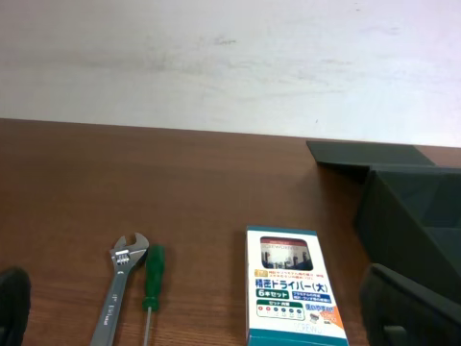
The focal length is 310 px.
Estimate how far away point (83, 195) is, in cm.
42.6
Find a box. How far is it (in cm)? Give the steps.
Position in the image: (292, 308)
Endpoints: (247, 285), (329, 285)
Size in pixels = 329 - 247 = 82 px
Real size ≈ 7.4 cm
Depth = focal length * real size / size in pixels = 310 * 7.4 / 82 = 28.0 cm
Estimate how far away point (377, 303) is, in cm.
7.8
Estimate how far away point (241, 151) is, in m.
0.547
